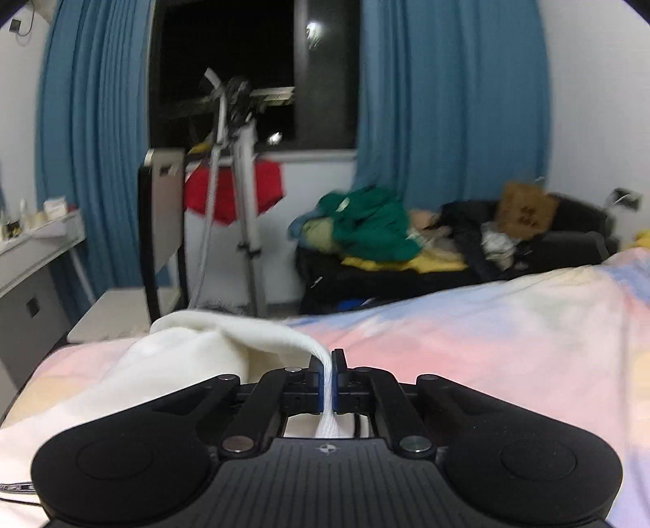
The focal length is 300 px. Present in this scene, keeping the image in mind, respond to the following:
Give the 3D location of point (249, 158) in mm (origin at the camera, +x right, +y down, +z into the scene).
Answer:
(-270, -424, 949)

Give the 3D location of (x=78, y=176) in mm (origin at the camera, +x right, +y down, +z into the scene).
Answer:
(-1546, -658, 1304)

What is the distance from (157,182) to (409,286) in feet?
3.080

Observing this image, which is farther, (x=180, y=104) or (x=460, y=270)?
(x=180, y=104)

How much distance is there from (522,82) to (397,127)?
92.0cm

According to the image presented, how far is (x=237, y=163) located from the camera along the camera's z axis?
38.21 inches

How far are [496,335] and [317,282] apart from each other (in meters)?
0.827

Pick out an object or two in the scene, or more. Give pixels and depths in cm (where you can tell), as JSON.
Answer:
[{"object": "garment steamer stand", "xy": [244, 195], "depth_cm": 98.7}, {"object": "white garment", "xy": [175, 364]}, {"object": "pastel bedspread", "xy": [487, 345], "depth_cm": 39.0}, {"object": "chair", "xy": [162, 227], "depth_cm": 87.5}]

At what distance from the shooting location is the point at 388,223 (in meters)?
1.233

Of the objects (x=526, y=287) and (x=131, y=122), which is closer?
(x=526, y=287)

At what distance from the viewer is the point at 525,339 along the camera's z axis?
0.393 metres

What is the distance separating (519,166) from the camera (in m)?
1.473

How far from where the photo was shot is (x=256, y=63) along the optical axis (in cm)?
142.3

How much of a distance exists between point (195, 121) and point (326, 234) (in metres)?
1.210

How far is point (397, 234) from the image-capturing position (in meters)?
1.197

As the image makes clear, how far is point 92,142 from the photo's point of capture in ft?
4.114

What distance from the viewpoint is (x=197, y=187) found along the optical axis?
3.752ft

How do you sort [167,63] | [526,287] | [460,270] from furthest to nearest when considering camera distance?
[167,63] > [460,270] > [526,287]
